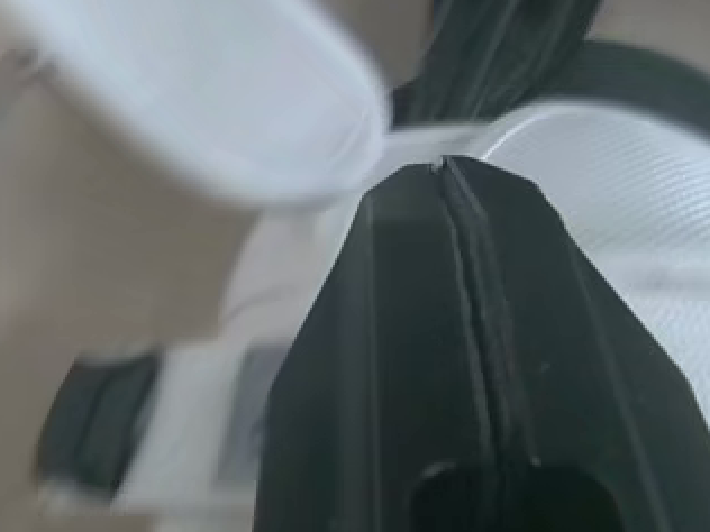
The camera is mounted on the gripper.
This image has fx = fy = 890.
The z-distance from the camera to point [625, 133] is 5.0 in.
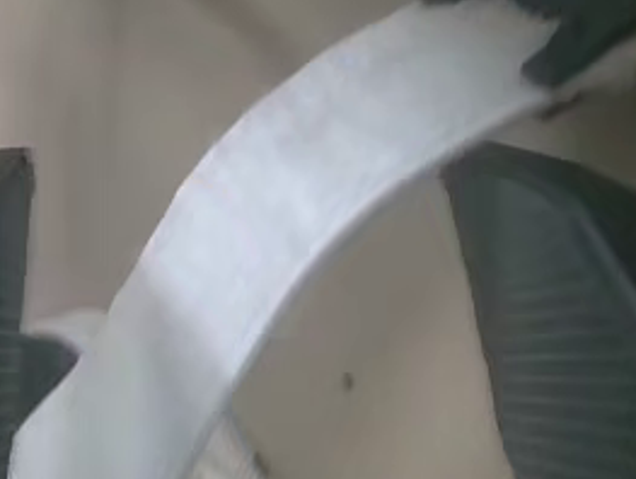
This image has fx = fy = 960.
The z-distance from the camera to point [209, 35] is 5.8 in.
